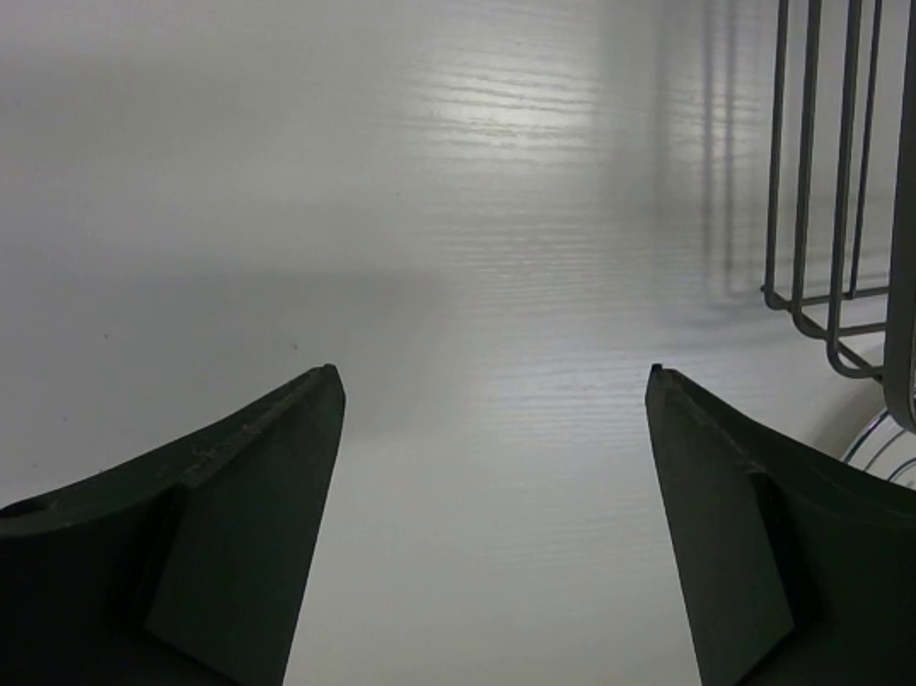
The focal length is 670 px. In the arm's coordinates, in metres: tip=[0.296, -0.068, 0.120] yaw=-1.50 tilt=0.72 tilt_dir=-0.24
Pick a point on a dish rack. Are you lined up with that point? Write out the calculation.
Dish rack: pixel (903, 289)
Going straight down, the gripper lands at: (425, 292)
Gap right in the picture ≈ 0.115 m
Gap up in the picture ≈ 0.014 m
Picture right, in the arm's axes = (cos(yaw), sin(yaw)) = (cos(-1.50), sin(-1.50)) = (0.071, -0.997)
Picture up, in the arm's axes = (-sin(yaw), cos(yaw)) = (0.997, 0.071)
Move = gap right × picture right + gap up × picture up = 0.115 × (0.071, -0.997) + 0.014 × (0.997, 0.071) = (0.022, -0.114) m
New position = tip + move = (0.296, -0.068) + (0.022, -0.114) = (0.318, -0.182) m
Distance to move = √(0.022² + (-0.114)²) = 0.116 m
Lined up (within 0.02 m)? 0.116 ≥ 0.02, so no
